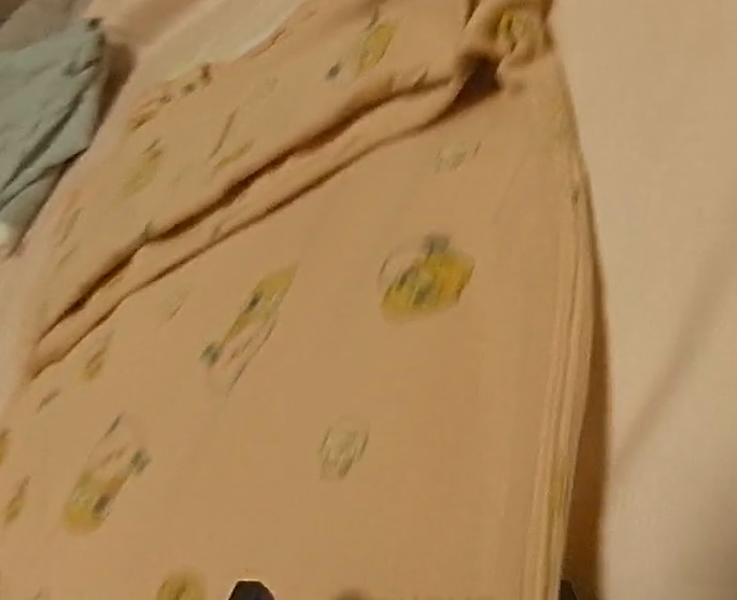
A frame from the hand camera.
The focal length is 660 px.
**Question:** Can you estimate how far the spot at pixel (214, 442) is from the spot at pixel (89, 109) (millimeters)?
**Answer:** About 564 mm.

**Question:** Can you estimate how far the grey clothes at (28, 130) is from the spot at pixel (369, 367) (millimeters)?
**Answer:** About 642 mm.

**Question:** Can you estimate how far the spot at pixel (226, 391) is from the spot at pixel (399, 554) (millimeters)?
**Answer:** About 87 mm.

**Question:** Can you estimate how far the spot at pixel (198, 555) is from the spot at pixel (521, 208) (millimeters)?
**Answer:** About 114 mm.

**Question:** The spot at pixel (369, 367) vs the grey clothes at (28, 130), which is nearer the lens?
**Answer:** The spot at pixel (369, 367) is nearer.

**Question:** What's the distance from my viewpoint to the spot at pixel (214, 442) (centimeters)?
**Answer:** 17.5 cm from the camera.

